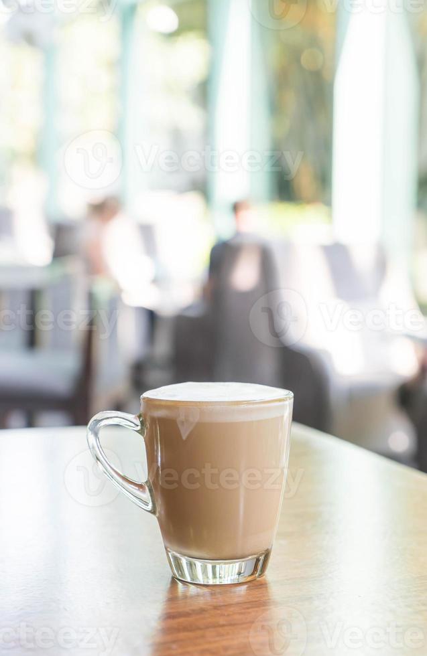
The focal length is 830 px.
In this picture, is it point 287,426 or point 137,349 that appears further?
point 137,349

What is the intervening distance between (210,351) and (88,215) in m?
1.75

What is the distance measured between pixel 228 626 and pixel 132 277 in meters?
4.58

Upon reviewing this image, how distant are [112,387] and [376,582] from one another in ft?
6.61

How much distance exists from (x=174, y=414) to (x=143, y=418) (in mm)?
34

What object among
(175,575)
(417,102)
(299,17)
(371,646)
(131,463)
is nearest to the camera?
(371,646)

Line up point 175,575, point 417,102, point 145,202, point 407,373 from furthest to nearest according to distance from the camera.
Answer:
point 145,202 > point 417,102 > point 407,373 > point 175,575

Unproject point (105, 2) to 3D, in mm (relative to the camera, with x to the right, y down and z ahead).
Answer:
(-662, -1999, 5059)

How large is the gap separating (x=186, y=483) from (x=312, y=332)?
2.53 metres

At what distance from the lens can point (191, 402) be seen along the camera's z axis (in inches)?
17.4

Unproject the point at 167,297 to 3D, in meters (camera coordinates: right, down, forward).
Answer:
(-0.27, -0.18, 4.82)

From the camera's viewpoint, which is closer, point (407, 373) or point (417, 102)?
point (407, 373)

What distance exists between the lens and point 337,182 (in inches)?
197

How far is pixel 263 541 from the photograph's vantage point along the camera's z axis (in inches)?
18.2

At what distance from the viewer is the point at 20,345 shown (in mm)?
3342

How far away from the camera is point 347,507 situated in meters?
0.61

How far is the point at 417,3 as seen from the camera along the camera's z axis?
4.23 m

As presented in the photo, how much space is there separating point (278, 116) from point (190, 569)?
5.77 meters

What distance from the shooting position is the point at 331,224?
519cm

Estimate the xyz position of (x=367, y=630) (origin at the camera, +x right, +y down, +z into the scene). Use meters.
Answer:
(0.07, 0.14, 0.39)

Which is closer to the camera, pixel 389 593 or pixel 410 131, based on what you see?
pixel 389 593

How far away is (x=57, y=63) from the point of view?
7973 millimetres

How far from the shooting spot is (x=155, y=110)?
24.3 feet
